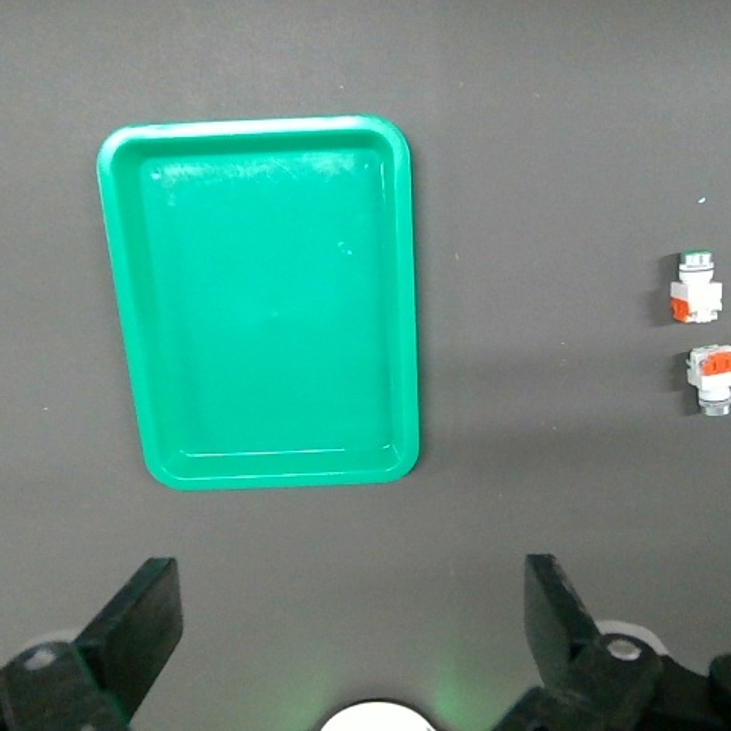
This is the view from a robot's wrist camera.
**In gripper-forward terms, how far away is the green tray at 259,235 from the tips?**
384 millimetres

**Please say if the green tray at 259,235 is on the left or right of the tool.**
left

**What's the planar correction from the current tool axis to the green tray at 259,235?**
110 millimetres left and 153 millimetres up

